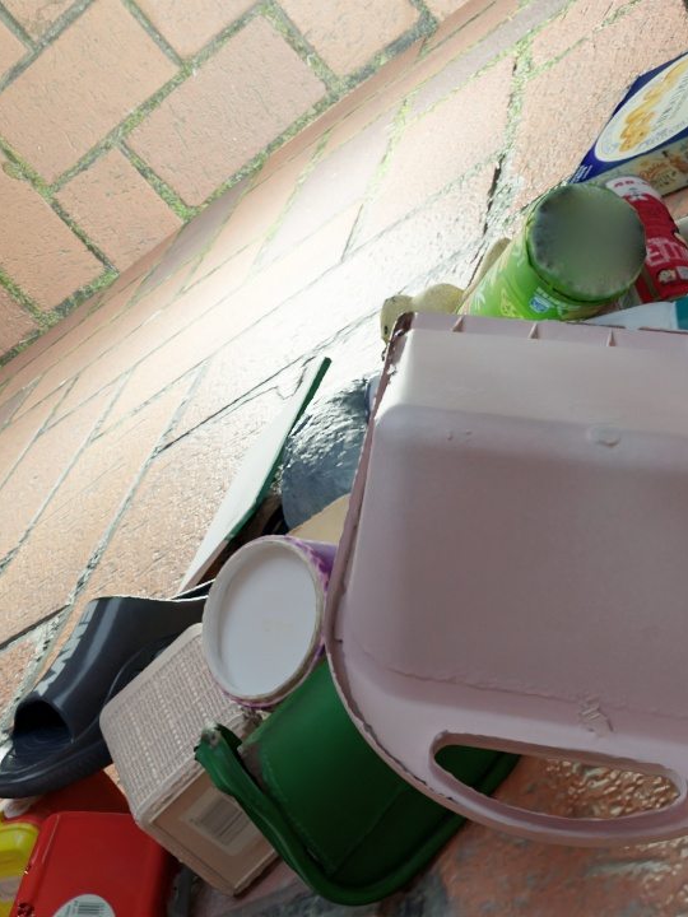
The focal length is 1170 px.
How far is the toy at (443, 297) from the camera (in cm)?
98.2
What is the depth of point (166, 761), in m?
0.591
